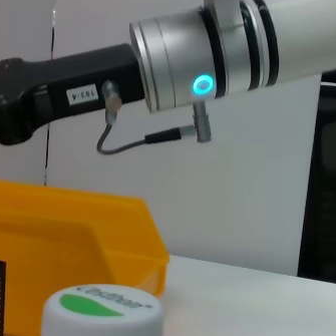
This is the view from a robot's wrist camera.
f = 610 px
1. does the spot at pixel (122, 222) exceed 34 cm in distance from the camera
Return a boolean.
True
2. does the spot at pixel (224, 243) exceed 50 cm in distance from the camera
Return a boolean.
True
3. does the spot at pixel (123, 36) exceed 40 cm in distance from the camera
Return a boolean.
True
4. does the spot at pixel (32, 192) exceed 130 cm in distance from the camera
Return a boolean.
False
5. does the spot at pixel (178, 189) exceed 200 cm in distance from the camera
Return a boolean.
False
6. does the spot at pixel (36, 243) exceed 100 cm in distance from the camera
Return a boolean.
False
